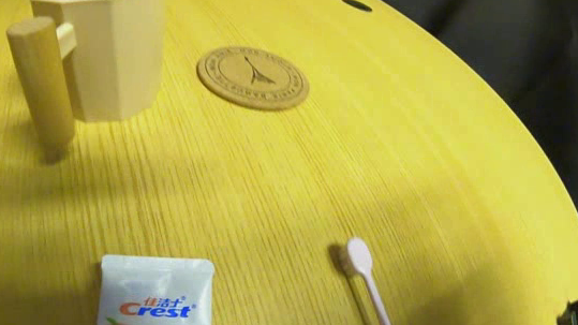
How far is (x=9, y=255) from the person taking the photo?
126mm

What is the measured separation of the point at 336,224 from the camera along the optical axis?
0.21 metres

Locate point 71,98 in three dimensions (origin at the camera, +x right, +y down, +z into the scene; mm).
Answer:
(-130, -52, 182)

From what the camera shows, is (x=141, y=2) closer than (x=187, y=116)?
Yes

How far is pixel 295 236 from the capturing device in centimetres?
19.8

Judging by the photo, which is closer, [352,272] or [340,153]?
[352,272]

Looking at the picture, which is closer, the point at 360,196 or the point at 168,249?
the point at 168,249

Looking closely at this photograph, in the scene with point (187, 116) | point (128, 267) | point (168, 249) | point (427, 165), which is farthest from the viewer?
point (427, 165)

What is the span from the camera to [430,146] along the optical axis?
0.32 meters

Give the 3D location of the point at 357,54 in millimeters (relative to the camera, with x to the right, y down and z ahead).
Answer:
(92, -147, 393)

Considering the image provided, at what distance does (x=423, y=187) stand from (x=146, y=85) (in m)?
0.23

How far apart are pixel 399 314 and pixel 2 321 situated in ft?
0.75

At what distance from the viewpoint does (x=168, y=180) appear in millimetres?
192

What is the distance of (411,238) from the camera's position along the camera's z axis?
0.770 ft

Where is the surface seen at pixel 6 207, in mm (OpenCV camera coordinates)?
(-154, 23, 142)

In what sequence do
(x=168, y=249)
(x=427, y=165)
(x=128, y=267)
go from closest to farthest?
(x=128, y=267)
(x=168, y=249)
(x=427, y=165)

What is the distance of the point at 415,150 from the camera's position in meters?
0.30

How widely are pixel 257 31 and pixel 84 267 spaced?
315 millimetres

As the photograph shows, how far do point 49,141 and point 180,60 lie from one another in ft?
0.50

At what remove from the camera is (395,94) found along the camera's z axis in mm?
358

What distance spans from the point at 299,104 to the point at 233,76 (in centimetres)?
5.9

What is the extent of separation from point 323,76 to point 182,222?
220 mm

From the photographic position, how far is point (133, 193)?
0.18 metres
